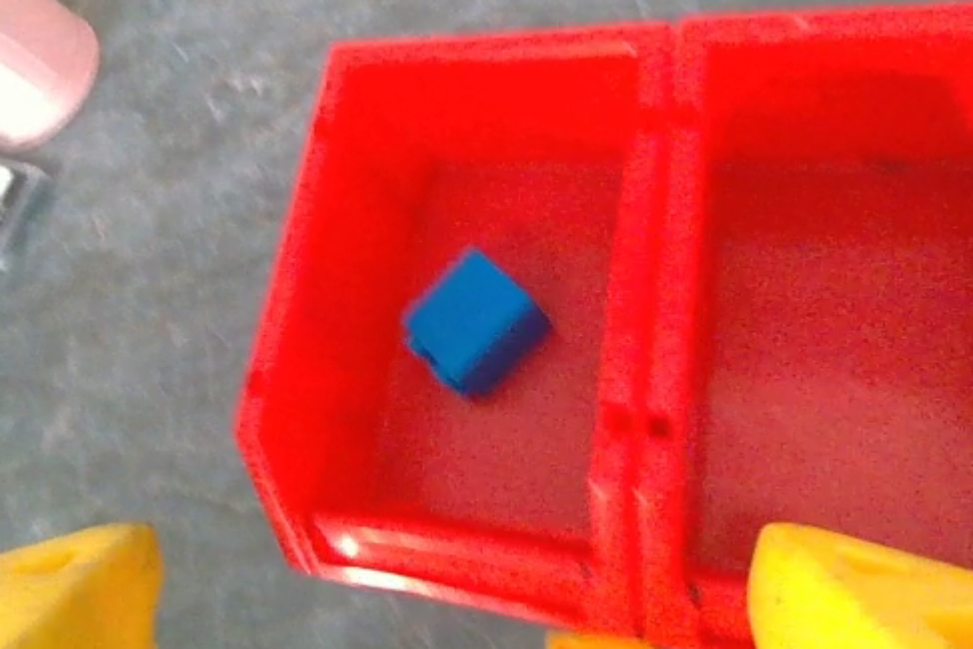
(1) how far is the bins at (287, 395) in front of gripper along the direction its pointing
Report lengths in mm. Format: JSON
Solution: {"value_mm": 139}
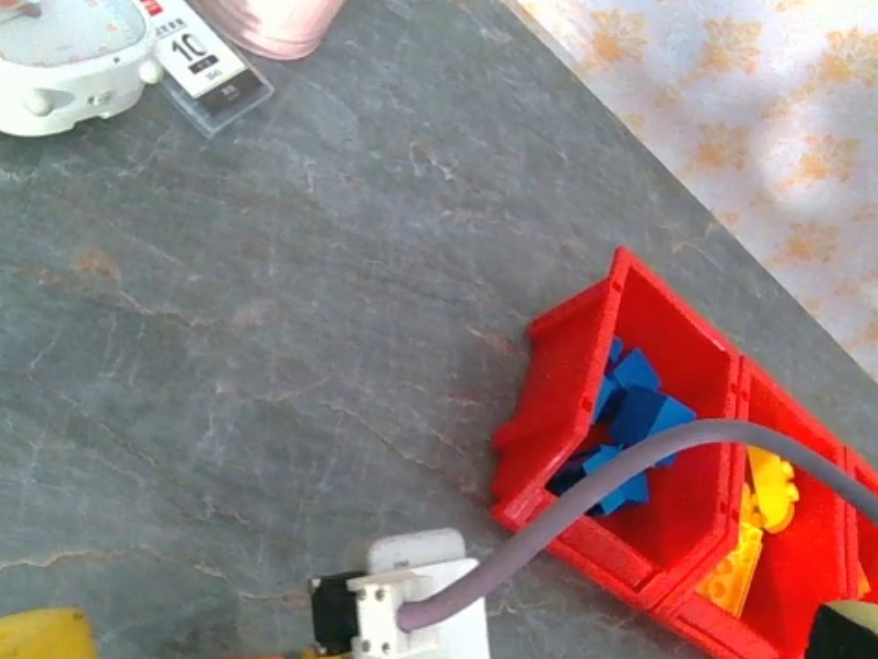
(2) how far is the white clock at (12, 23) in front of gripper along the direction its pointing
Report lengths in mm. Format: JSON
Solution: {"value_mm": 279}
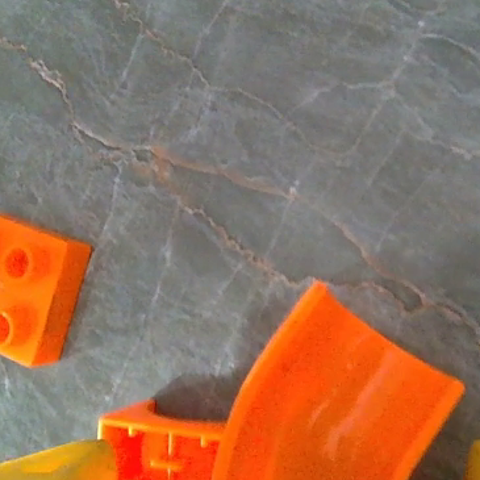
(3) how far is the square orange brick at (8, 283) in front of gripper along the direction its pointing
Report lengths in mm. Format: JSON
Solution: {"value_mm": 41}
